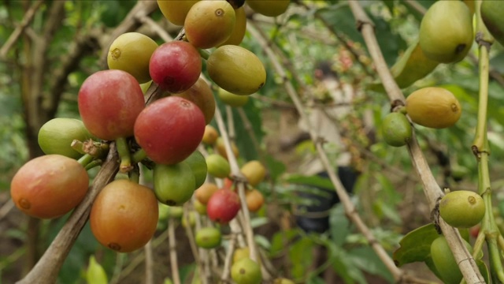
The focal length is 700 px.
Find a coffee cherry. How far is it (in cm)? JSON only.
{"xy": [49, 186], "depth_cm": 14.2}
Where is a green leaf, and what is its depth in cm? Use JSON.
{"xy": [415, 245], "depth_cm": 18.2}
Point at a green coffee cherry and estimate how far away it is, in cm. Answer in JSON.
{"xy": [396, 129], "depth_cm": 17.8}
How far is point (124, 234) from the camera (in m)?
0.147
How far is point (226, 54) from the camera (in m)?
0.164
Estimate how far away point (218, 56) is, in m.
0.164
